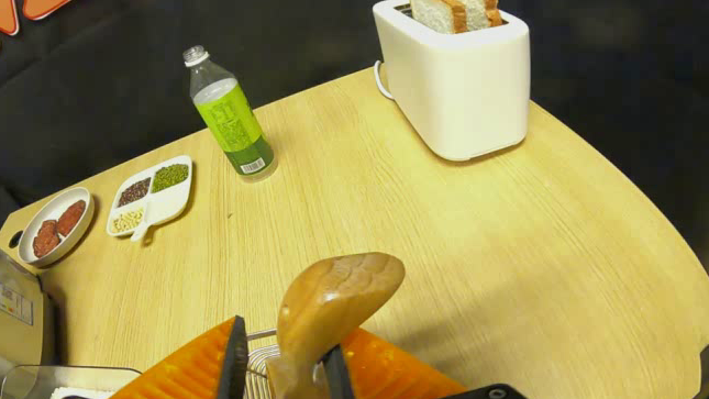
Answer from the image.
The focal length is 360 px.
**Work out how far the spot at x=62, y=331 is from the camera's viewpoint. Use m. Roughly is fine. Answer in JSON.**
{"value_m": 0.32}

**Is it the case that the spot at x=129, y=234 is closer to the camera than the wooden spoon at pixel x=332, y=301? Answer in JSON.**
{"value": false}

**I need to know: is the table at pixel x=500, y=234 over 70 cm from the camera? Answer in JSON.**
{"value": false}

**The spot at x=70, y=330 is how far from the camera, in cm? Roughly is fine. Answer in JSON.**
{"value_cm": 32}

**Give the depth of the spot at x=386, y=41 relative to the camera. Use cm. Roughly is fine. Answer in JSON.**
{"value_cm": 42}

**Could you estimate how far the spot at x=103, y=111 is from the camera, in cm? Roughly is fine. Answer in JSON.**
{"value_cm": 54}

